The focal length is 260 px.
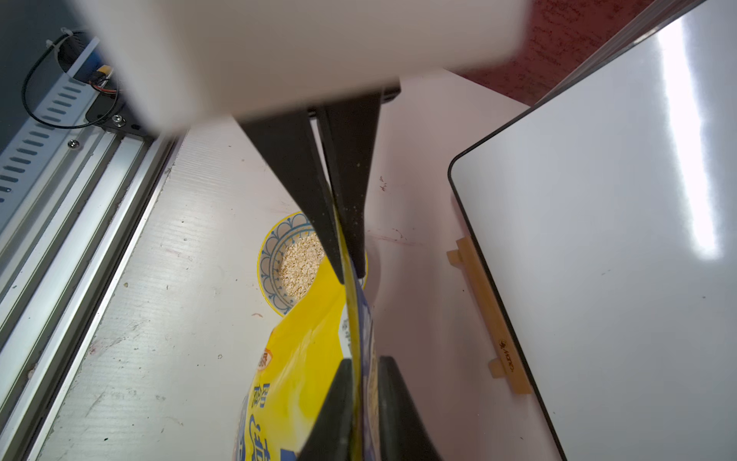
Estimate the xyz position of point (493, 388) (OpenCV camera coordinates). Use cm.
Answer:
(18.1, 21.2, 36.2)

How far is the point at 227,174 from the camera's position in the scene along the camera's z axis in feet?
1.138

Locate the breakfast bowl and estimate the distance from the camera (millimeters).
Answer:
[268, 263], 285 millimeters

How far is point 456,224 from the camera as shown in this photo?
1.424 feet

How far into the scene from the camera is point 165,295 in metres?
0.283

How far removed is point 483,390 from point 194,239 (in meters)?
0.419

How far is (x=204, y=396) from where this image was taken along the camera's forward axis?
0.265 m

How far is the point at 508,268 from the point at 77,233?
50.3cm

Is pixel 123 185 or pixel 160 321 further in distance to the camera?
pixel 123 185

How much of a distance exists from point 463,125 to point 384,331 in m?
0.405

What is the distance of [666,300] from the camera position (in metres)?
0.248

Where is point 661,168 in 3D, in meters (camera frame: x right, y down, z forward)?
(0.285, -0.051, 0.247)

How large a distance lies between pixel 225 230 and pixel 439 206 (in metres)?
0.322

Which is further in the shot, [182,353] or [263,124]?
[182,353]

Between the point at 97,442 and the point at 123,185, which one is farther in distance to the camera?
the point at 123,185

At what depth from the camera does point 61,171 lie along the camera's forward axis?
0.289 meters

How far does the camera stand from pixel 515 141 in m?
0.328

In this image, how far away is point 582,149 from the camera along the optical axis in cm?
28.5
